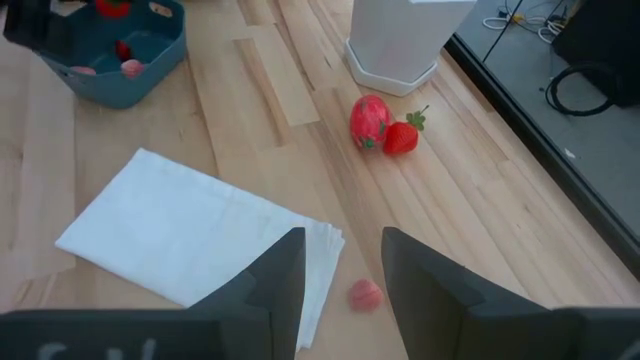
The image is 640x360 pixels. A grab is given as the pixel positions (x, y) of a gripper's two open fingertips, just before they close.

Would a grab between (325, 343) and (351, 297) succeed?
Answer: No

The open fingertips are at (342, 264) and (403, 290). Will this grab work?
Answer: No

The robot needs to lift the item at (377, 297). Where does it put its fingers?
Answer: [[353, 320], [376, 278]]

